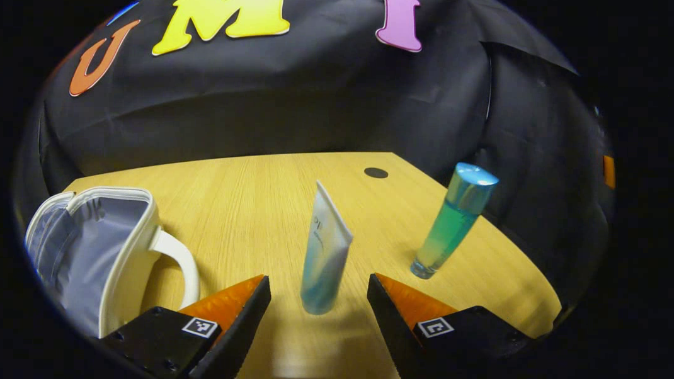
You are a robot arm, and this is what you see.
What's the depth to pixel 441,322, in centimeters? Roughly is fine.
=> around 6 centimeters
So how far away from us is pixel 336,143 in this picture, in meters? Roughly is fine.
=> around 0.51 meters
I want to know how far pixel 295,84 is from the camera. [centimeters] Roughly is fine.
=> around 38 centimeters
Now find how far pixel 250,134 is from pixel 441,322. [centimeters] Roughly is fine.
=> around 49 centimeters
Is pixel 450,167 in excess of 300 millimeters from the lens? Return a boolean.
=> true
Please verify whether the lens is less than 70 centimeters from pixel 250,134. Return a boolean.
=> true
